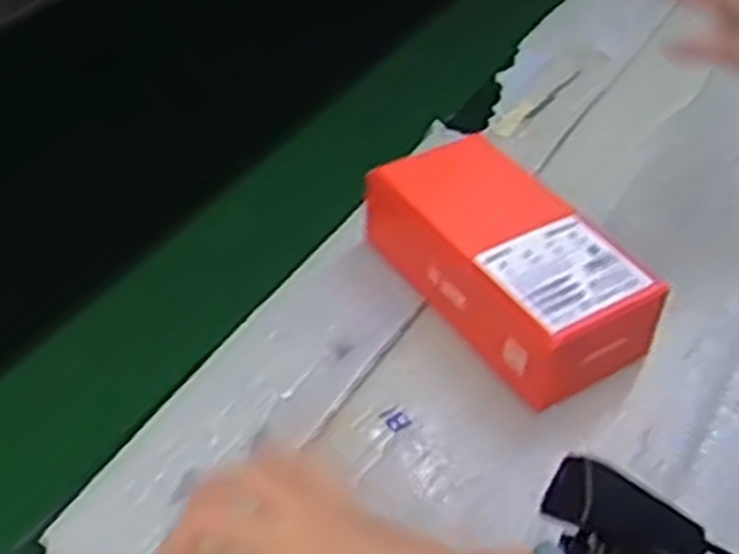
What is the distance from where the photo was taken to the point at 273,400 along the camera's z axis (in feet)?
1.90

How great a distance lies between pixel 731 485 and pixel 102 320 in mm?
555

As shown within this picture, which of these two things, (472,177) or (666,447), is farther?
(472,177)

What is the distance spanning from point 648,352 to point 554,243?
8.6 centimetres

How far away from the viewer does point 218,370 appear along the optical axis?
0.58m

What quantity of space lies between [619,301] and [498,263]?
73 millimetres

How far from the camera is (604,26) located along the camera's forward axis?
90.5cm

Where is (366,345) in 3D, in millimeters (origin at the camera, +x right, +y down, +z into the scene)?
(-2, 41, 613)

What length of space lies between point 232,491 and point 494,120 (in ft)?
1.54

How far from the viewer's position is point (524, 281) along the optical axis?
1.904ft

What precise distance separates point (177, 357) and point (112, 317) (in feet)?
0.22

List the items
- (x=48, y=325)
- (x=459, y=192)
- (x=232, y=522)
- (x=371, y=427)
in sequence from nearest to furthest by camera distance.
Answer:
(x=232, y=522)
(x=371, y=427)
(x=459, y=192)
(x=48, y=325)

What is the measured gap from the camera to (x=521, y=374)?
1.932 feet

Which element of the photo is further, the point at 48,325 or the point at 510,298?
the point at 48,325

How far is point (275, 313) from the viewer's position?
0.62 metres

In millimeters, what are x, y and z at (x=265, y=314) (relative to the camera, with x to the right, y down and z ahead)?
(-63, 23, 615)

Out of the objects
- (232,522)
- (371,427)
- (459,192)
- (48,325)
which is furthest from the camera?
(48,325)

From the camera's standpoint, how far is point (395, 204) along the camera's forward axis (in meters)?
0.64

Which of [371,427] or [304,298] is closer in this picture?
[371,427]

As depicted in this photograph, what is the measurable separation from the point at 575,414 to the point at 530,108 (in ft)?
1.12

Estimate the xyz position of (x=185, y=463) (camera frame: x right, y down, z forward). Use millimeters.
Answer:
(-98, 99, 541)

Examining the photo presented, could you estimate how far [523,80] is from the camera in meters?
0.90

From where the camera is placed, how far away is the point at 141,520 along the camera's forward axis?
0.52 metres
